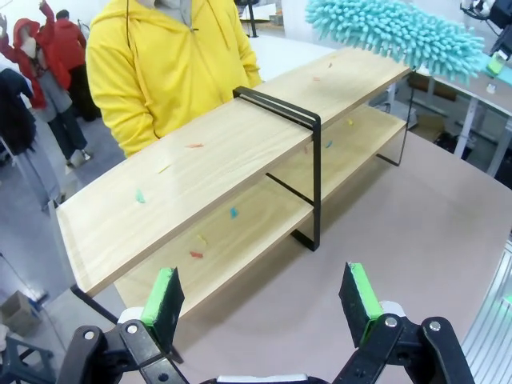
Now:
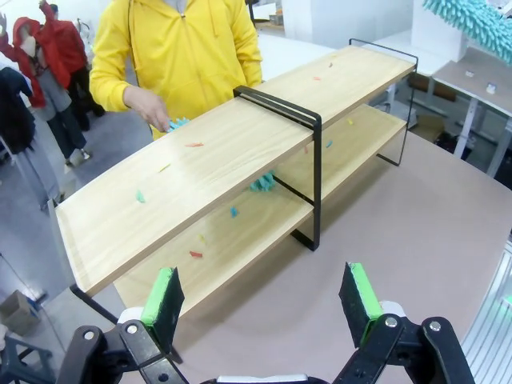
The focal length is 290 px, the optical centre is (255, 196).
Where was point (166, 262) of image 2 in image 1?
[167, 263]
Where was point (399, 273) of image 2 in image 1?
[399, 273]
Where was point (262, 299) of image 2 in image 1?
[262, 299]
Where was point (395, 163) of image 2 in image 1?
[395, 163]
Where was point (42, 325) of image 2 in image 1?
[43, 325]
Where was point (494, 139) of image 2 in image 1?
[494, 139]
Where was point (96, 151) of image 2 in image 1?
[97, 152]
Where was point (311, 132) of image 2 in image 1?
[310, 132]
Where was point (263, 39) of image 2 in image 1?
[262, 40]
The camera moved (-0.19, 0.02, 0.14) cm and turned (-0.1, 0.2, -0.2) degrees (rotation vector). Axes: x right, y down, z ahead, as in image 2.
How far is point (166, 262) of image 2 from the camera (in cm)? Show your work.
Match in image 1: (167, 263)
Lens distortion: too large to triangulate
Depth ~ 53.1 cm
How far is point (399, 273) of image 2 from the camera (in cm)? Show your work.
Match in image 1: (399, 273)
Lens distortion: too large to triangulate
Depth ~ 60.3 cm
